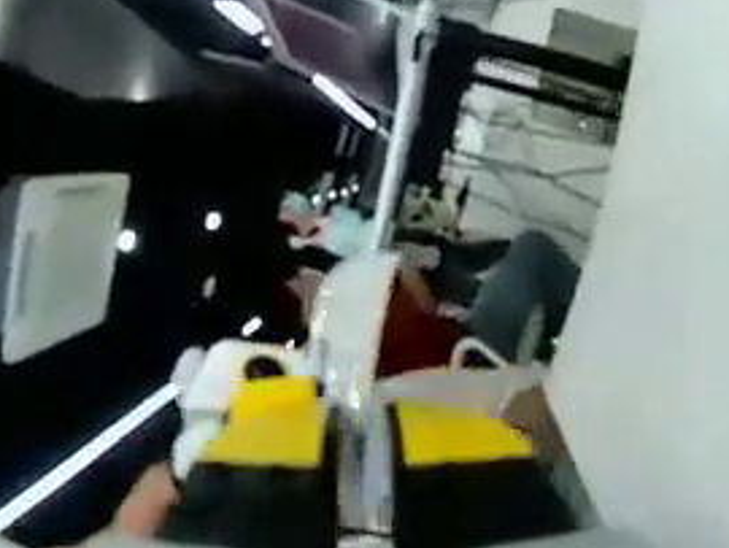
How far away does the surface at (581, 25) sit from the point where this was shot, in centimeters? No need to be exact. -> 171 cm
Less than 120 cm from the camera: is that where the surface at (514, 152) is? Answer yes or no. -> no
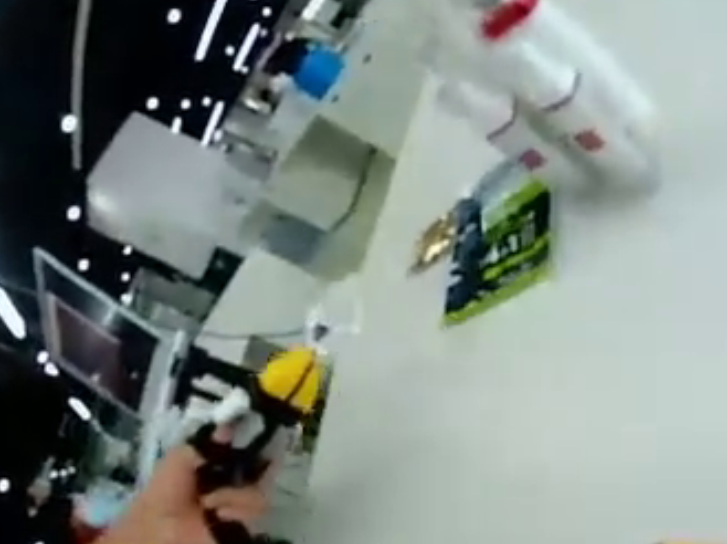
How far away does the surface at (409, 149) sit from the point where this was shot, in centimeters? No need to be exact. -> 71 cm
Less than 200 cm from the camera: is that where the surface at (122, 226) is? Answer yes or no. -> no
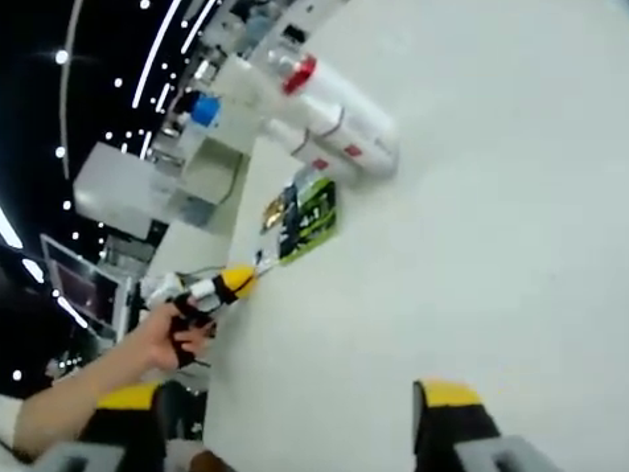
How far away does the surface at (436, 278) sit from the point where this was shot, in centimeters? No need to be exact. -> 19 cm
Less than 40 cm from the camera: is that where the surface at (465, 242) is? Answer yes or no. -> yes
